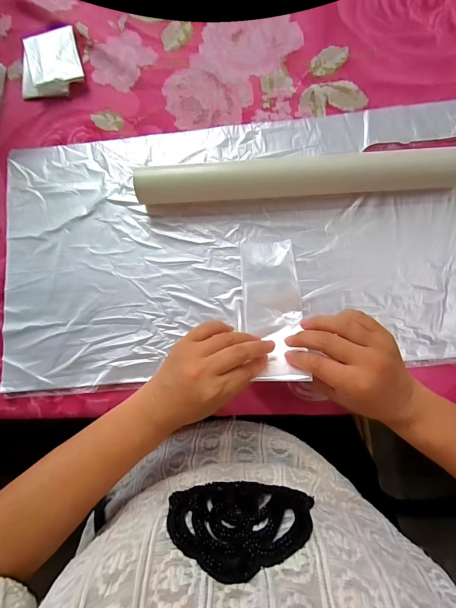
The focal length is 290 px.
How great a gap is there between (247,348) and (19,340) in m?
0.266

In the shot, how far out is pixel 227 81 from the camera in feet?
1.178

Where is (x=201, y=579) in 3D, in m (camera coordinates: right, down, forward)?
(-0.016, 0.161, 0.170)

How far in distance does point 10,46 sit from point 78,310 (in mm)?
361

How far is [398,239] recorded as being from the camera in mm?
325

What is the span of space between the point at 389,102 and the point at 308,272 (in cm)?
22.5

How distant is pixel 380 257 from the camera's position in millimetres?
324

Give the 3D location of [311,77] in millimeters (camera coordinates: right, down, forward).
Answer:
(102, -275, 353)

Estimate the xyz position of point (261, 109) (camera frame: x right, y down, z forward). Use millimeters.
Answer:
(40, -235, 352)

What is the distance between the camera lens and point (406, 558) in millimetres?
193

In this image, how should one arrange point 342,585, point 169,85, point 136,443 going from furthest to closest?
point 169,85 > point 136,443 > point 342,585

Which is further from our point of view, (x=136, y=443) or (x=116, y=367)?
(x=116, y=367)

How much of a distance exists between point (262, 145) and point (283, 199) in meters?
0.072

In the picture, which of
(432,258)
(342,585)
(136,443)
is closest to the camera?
(342,585)

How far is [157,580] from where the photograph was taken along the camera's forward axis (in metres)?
0.167

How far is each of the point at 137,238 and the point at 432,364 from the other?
0.352 m

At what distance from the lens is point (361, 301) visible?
0.319m

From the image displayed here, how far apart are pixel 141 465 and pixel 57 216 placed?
1.016 feet

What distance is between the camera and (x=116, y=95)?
365mm

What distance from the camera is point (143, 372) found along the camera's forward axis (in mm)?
322

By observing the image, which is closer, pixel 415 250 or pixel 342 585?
pixel 342 585

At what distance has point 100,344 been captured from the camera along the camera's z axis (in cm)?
33.1

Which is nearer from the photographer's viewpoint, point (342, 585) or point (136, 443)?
point (342, 585)
